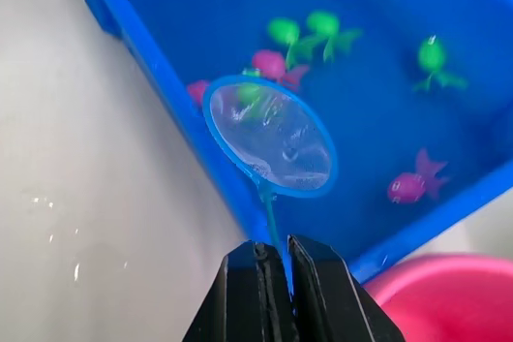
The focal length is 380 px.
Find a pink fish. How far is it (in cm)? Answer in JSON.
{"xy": [409, 186], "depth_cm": 23.3}
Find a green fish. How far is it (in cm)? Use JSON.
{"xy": [433, 56], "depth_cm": 26.0}
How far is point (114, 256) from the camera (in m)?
0.243
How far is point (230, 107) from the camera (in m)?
0.188
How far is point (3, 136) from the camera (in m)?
0.262
